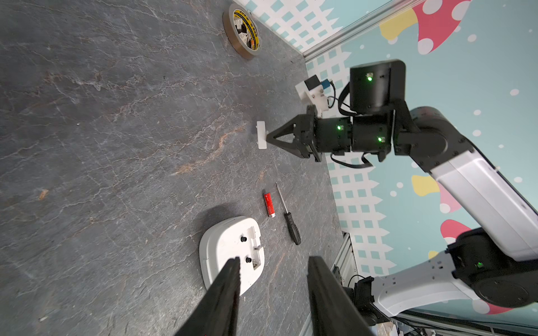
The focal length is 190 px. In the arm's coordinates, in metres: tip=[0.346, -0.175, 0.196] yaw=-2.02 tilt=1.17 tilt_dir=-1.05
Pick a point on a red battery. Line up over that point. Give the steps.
Red battery: pixel (269, 205)
Spot straight below the gripper: (132, 258)
Gap right in the picture: about 0.219 m
Gap up in the picture: about 0.084 m
Picture right, in the arm's axes = (cos(yaw), sin(yaw)) = (cos(-2.02), sin(-2.02)) = (-0.434, -0.901)
Picture up, in the arm's axes = (-sin(yaw), cos(yaw)) = (0.901, -0.434)
Move = gap right * picture right + gap up * picture up = 0.219 * (-0.434, -0.901) + 0.084 * (0.901, -0.434) = (-0.019, -0.234) m
New position = tip + move = (0.346, -0.175) + (-0.019, -0.234) = (0.327, -0.409) m
Length of the move = sqrt((-0.019)^2 + (-0.234)^2) = 0.235 m
Already lined up (within 0.02 m)? 0.235 >= 0.02, so no
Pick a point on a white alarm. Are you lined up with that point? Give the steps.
White alarm: pixel (223, 250)
Spot straight below the gripper: (132, 258)
Gap right in the picture: about 0.089 m
Gap up in the picture: about 0.006 m
Picture right, in the arm's axes = (cos(yaw), sin(yaw)) = (cos(-2.02), sin(-2.02)) = (-0.434, -0.901)
Picture up, in the arm's axes = (-sin(yaw), cos(yaw)) = (0.901, -0.434)
Move = gap right * picture right + gap up * picture up = 0.089 * (-0.434, -0.901) + 0.006 * (0.901, -0.434) = (-0.033, -0.083) m
New position = tip + move = (0.346, -0.175) + (-0.033, -0.083) = (0.313, -0.258) m
Length of the move = sqrt((-0.033)^2 + (-0.083)^2) = 0.089 m
Lined up (within 0.02 m)? 0.089 >= 0.02, so no
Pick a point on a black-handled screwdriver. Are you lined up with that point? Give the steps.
Black-handled screwdriver: pixel (289, 219)
Spot straight below the gripper: (132, 258)
Gap right in the picture: about 0.295 m
Gap up in the picture: about 0.062 m
Picture right, in the arm's axes = (cos(yaw), sin(yaw)) = (cos(-2.02), sin(-2.02)) = (-0.434, -0.901)
Picture up, in the arm's axes = (-sin(yaw), cos(yaw)) = (0.901, -0.434)
Move = gap right * picture right + gap up * picture up = 0.295 * (-0.434, -0.901) + 0.062 * (0.901, -0.434) = (-0.072, -0.293) m
New position = tip + move = (0.346, -0.175) + (-0.072, -0.293) = (0.274, -0.468) m
Length of the move = sqrt((-0.072)^2 + (-0.293)^2) = 0.302 m
Lined up (within 0.02 m)? 0.302 >= 0.02, so no
